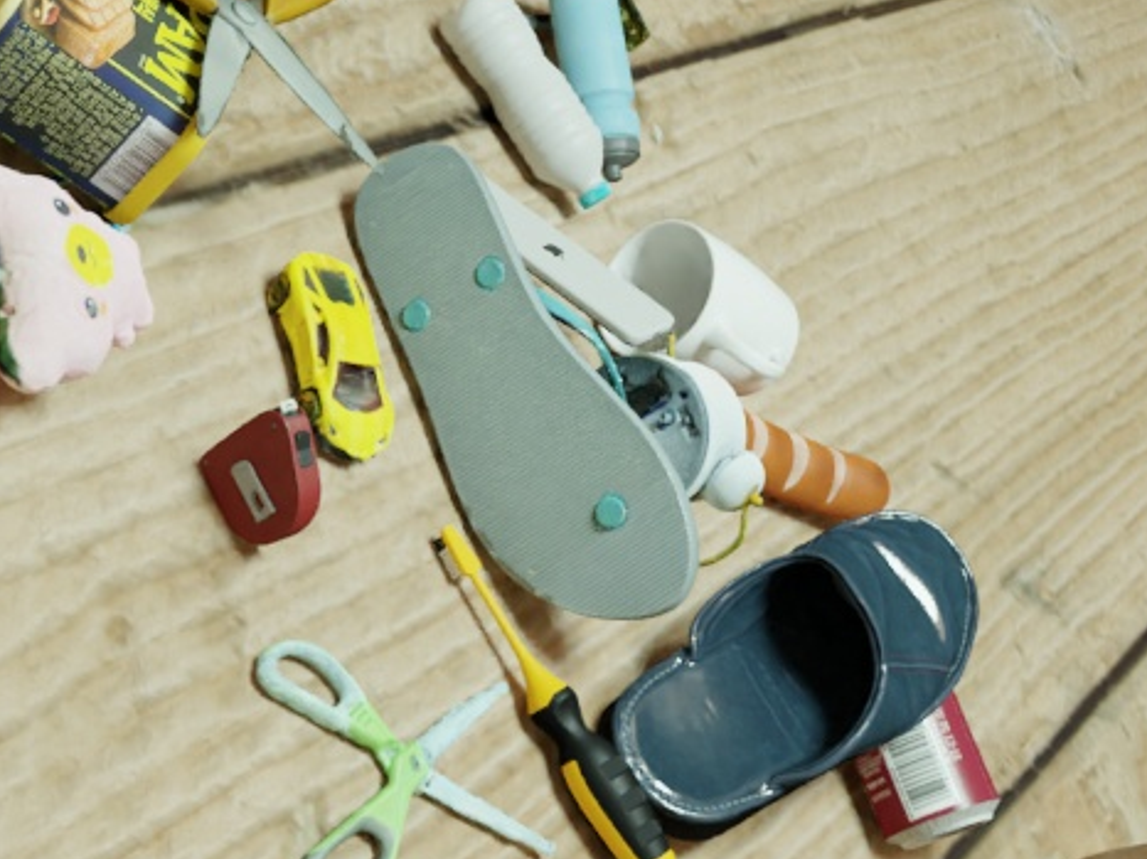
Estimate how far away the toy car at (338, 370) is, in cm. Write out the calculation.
Opposite edges: (305, 252), (366, 461)
True span ≈ 10.3 cm
Apparent span = √((366 - 305)² + (461 - 252)²) = 218 px
Focal length ≈ 2260 px
Depth = focal length × true span / apparent span = 2260 × 10.3 / 218 = 106.8 cm
